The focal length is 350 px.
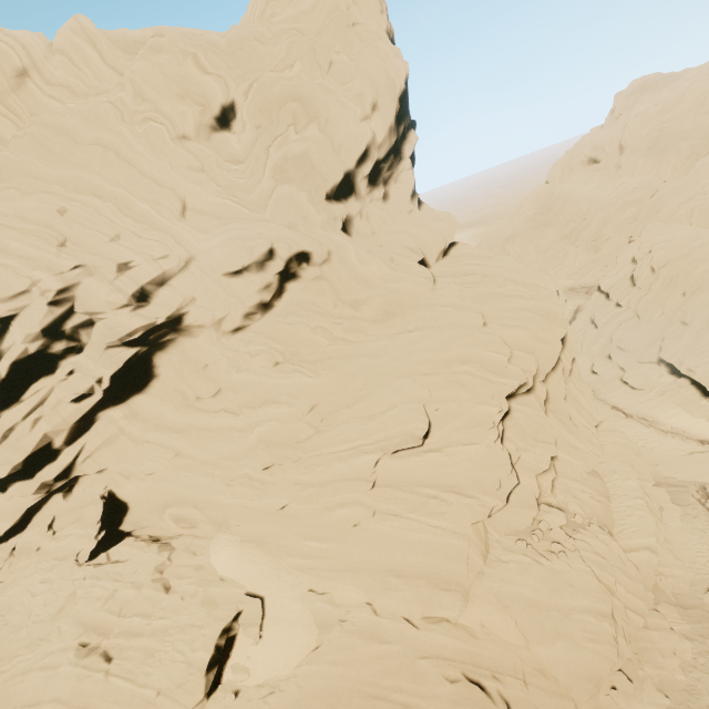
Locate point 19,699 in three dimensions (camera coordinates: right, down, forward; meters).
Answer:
(-13.09, 13.48, 13.84)

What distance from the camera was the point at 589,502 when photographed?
71.9ft

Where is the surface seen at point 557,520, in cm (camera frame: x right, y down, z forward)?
(1096, 893, 1911)

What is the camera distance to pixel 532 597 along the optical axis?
1612 centimetres

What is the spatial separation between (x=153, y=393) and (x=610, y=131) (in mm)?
100535

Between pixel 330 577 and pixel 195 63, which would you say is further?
pixel 195 63

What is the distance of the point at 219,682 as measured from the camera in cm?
1480

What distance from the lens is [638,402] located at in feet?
118

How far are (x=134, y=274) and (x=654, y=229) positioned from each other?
57.4m

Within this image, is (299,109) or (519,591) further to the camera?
(299,109)

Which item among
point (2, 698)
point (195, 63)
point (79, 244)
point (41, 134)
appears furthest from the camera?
point (195, 63)

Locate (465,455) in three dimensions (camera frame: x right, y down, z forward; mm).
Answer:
(5840, 5317, 18594)

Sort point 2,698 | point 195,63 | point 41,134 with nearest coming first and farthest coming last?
point 2,698
point 41,134
point 195,63

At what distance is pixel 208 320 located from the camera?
21.7 m

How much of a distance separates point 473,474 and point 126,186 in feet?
87.2

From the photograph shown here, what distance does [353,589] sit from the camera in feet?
53.2

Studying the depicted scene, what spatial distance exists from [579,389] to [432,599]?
19.8 metres

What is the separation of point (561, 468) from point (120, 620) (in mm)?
25259

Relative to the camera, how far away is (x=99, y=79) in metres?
25.3

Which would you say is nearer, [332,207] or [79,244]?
[79,244]

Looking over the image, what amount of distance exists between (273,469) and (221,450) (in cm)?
353

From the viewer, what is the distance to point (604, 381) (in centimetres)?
4072

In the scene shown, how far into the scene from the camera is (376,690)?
13531mm
